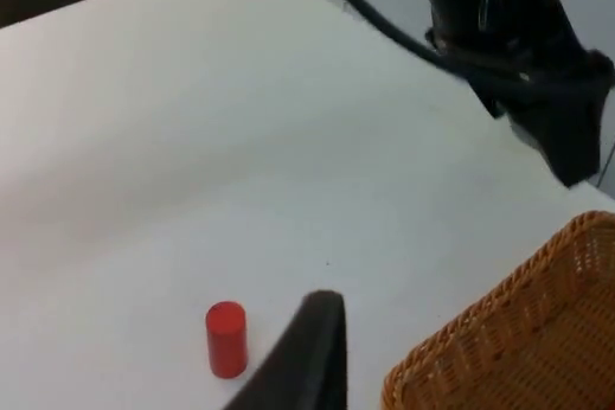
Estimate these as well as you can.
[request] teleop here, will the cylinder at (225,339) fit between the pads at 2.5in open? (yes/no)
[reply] yes
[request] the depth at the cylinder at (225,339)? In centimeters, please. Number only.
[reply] 51.7
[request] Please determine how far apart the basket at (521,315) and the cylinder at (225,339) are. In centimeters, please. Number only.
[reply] 23.3
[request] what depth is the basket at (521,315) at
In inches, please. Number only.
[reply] 22.9
